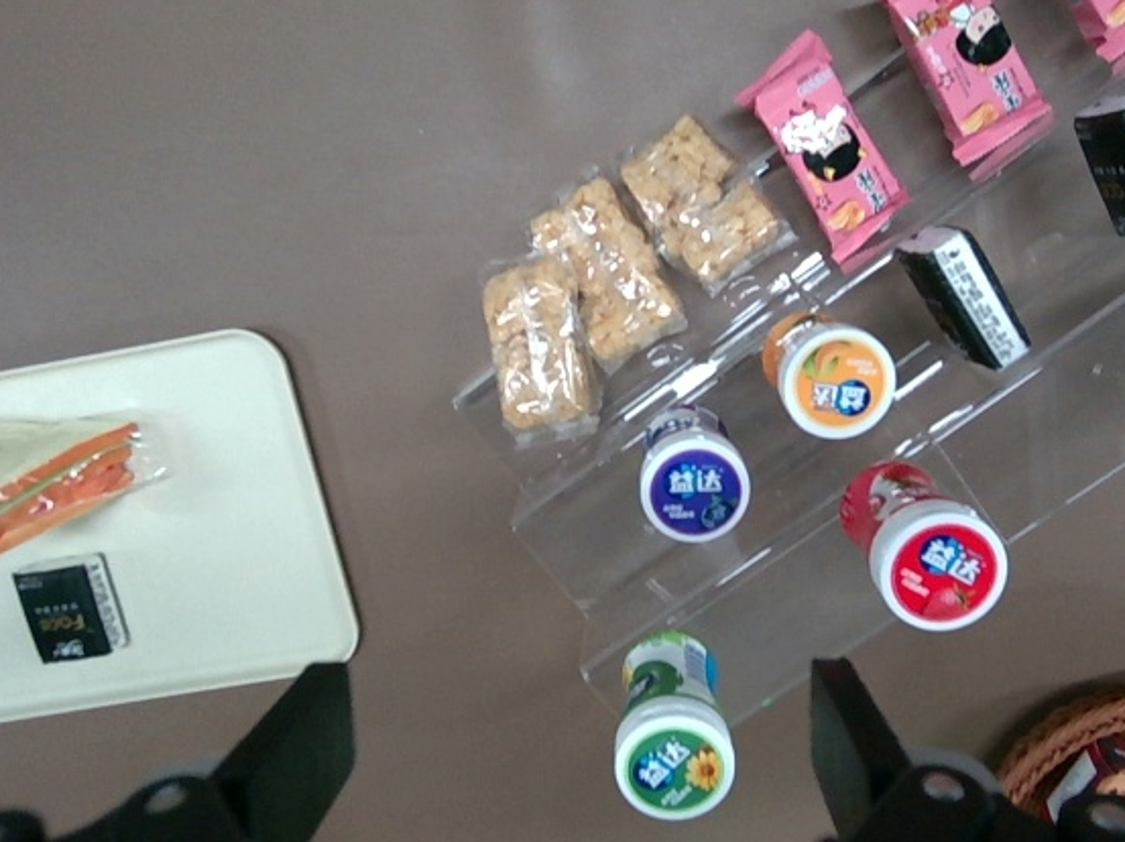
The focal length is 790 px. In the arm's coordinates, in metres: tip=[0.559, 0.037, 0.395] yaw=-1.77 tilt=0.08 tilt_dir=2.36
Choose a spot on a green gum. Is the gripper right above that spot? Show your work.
Green gum: at (674, 743)
Spot straight below the gripper: (650, 363)
Gap right in the picture ≈ 0.016 m
Gap up in the picture ≈ -0.139 m
Picture right, in the arm's axes = (cos(yaw), sin(yaw)) = (cos(-1.77), sin(-1.77)) = (-0.198, -0.980)
Picture up, in the arm's axes = (-sin(yaw), cos(yaw)) = (0.980, -0.198)
Move = gap right * picture right + gap up * picture up = 0.016 * (-0.198, -0.980) + (-0.139) * (0.980, -0.198) = (-0.139, 0.012) m
Target = tip + move = (0.559, 0.037) + (-0.139, 0.012) = (0.420, 0.049) m
Distance to move = sqrt((-0.139)^2 + 0.012^2) = 0.140 m
Lined up (within 0.02 m)? 0.140 >= 0.02, so no
